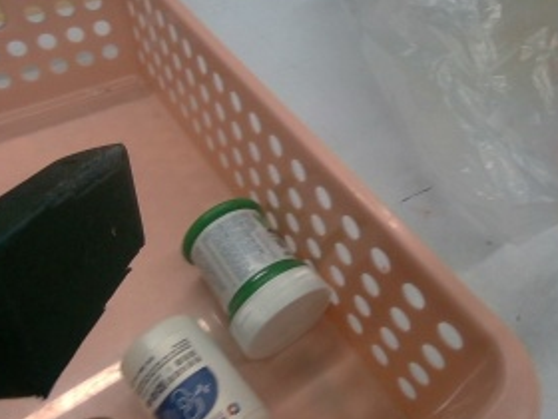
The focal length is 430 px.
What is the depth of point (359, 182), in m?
0.138
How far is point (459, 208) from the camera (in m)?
0.241
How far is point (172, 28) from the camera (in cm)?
20.4
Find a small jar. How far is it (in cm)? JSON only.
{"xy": [270, 290], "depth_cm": 15.5}
